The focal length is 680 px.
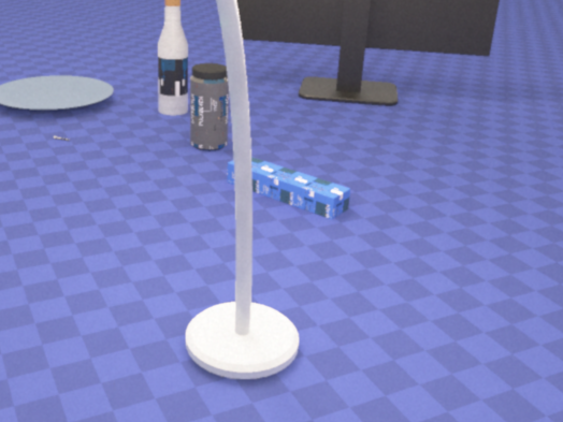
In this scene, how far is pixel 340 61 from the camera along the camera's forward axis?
151.4 cm

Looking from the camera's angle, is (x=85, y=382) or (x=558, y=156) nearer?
(x=85, y=382)

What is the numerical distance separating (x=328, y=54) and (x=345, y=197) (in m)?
1.03

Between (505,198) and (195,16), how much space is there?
5.221 ft

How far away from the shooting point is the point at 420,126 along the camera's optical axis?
1.38m

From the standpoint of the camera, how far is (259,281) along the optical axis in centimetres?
81.3

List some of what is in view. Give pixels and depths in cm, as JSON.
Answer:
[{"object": "bottle", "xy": [172, 61], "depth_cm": 131.2}, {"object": "jar", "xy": [208, 106], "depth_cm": 114.8}, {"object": "box", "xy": [297, 188], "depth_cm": 99.1}]

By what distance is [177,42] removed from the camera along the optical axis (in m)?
1.30

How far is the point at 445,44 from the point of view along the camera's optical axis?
1.50 meters

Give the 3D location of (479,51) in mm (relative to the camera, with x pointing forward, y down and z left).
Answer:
(1497, -347, -428)

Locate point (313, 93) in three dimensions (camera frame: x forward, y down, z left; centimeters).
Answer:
(151.5, -26.1, -7.0)

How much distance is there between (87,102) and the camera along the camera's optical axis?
138.7 centimetres

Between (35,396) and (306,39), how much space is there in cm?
110.9

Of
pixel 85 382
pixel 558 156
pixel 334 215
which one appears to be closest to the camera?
pixel 85 382

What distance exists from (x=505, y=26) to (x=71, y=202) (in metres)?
1.95

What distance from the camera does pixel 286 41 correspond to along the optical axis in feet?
5.04

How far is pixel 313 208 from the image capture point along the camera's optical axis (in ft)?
3.24
